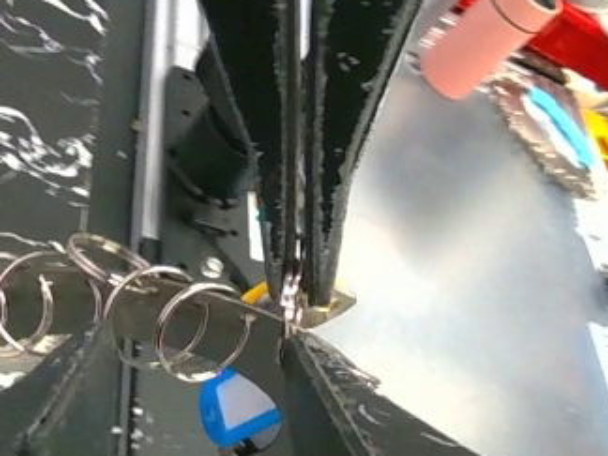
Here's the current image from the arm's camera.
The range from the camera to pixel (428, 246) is 66.5 cm.
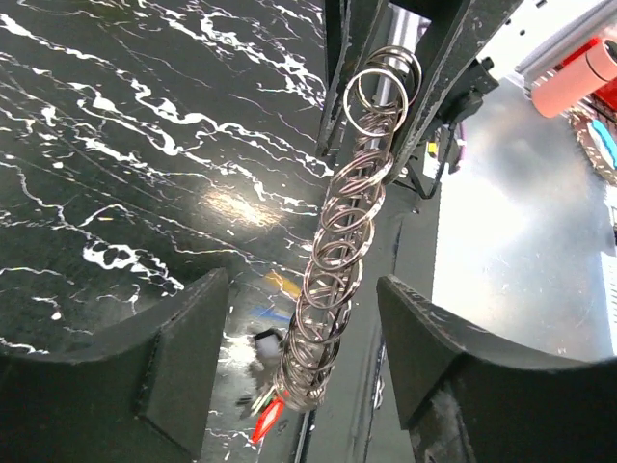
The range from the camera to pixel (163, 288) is 33.9 cm.
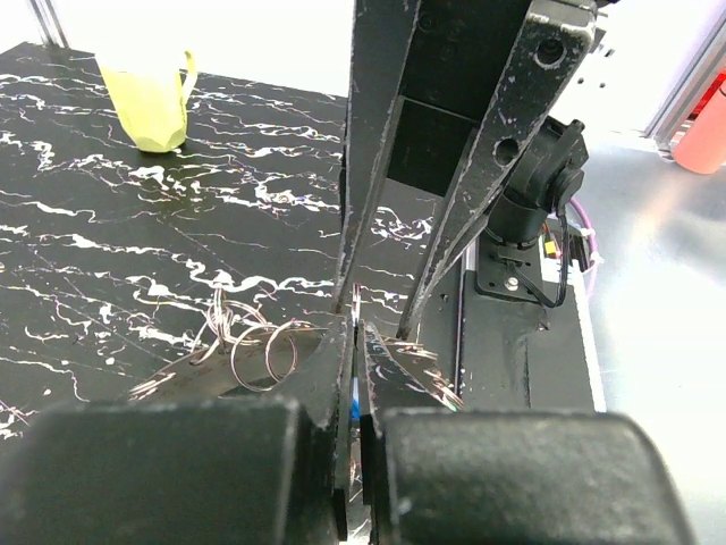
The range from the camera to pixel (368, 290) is 45.1 cm.
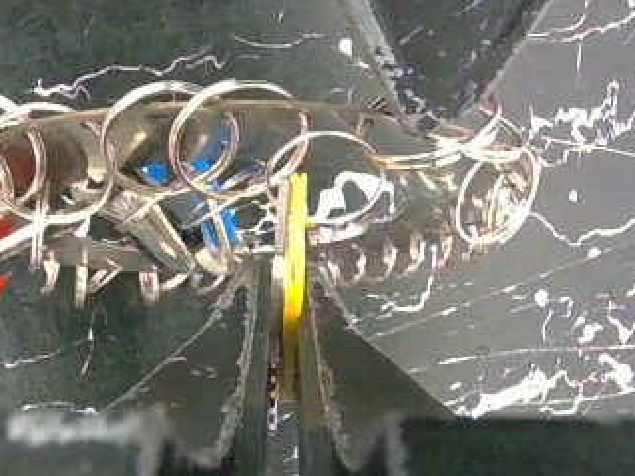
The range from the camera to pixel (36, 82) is 25.7 cm.
